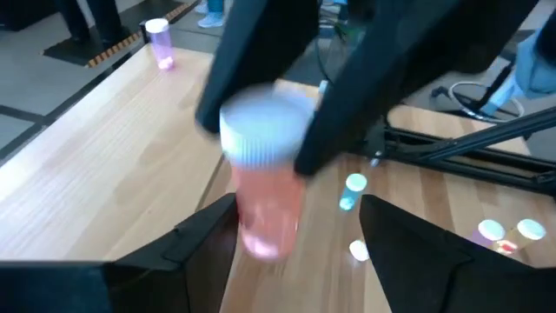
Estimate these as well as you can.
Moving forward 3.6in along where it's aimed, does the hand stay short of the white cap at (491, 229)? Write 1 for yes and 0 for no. 1
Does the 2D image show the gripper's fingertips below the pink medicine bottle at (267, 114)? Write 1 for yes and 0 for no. 1.
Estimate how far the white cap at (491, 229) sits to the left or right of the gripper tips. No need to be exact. Looks like 0.26m to the right.
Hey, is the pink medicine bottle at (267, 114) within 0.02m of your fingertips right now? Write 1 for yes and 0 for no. 0
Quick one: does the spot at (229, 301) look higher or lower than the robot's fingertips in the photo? In the photo, the spot at (229, 301) appears lower than the robot's fingertips.
